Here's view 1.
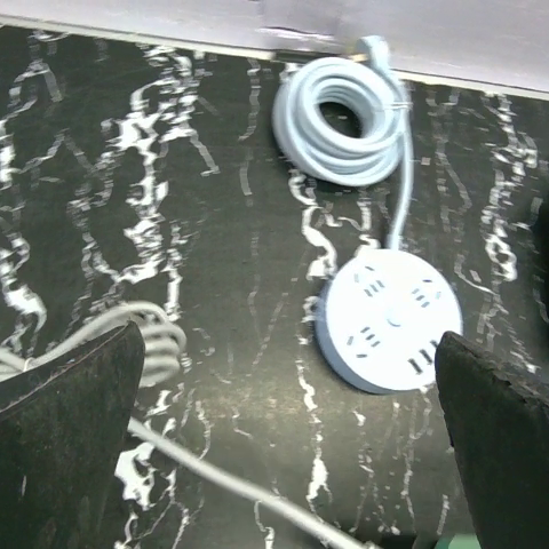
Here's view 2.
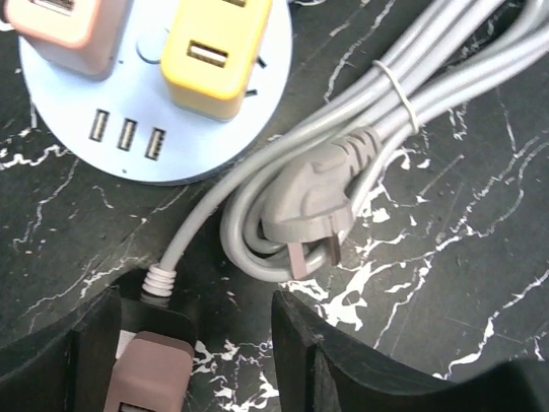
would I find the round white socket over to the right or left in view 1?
right
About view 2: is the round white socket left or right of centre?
left
